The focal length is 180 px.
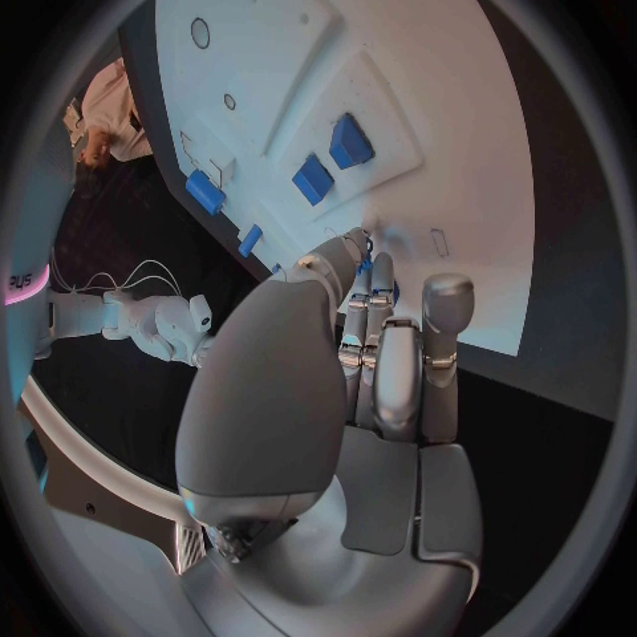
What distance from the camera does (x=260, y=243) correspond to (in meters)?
0.269

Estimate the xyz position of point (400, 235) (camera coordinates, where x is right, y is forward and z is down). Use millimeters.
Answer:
(58, 118, -48)

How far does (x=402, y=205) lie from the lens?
0.098 m

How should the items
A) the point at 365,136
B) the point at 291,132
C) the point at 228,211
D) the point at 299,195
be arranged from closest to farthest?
the point at 365,136, the point at 291,132, the point at 299,195, the point at 228,211

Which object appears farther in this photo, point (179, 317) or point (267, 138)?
point (179, 317)

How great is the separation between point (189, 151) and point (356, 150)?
21.0 cm

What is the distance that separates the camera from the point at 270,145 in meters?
0.116

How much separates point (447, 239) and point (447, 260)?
0.016m

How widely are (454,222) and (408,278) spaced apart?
6.5cm

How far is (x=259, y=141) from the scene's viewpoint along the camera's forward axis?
4.29 inches

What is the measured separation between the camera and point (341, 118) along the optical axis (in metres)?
0.069

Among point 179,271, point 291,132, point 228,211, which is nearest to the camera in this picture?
point 291,132

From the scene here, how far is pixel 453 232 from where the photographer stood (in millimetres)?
88

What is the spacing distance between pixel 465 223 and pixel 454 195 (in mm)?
16

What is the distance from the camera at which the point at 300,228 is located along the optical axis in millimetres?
190

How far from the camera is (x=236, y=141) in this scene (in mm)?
127

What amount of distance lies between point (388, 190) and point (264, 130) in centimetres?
9.3

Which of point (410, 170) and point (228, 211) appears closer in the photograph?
point (410, 170)

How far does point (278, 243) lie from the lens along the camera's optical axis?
233mm

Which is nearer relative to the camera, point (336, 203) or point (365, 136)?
point (365, 136)

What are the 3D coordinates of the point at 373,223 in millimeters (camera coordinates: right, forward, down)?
(37, 116, -54)

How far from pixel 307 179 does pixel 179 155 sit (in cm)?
29.3

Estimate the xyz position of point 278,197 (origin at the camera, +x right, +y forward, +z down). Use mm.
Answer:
(-44, 166, -101)
